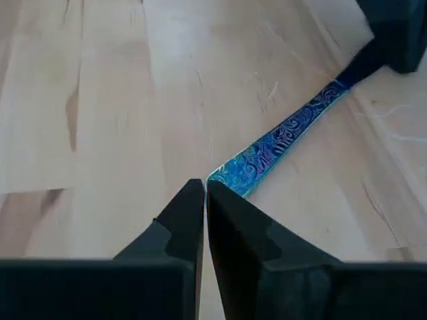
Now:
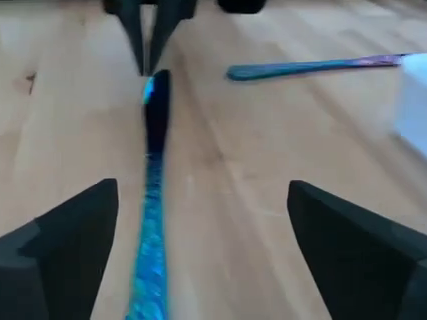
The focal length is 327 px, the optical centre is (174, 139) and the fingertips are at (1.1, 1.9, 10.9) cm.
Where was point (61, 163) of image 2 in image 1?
[197, 79]
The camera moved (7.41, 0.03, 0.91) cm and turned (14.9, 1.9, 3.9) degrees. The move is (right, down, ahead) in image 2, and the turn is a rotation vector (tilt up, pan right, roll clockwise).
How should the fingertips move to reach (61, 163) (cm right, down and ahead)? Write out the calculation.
Match in image 1: (197, 79)
Lens distortion: small
With the camera's turn undone = (197, 79) rotated by (-14.9, -1.9, -3.9) degrees = (185, 164)
Parallax in x = 185 - 61 = 124 px
Pixels from centre = 185 - 174 = 11 px
Depth = (focal length · move right - pixels from centre · move ahead) / parallax = (327 · 7.41 - 11 · 0.91) / 124 = (2423.07 - 10.01) / 124 = 2413.06 / 124 = 19.5 cm
Right of the camera = (x - centre x) · depth / focal length = (61 - 174) · 19.5 / 327 = -6.7 cm
Down from the camera = (y - centre y) · depth / focal length = (163 - 139) · 19.5 / 327 = 1.4 cm
Offset = (right, down, depth) - fingertips = (-6.7, 1.4, 19.5) - (1.1, 1.9, 10.9) = (-7.8, -0.5, 8.6) cm
Between the fingers? no
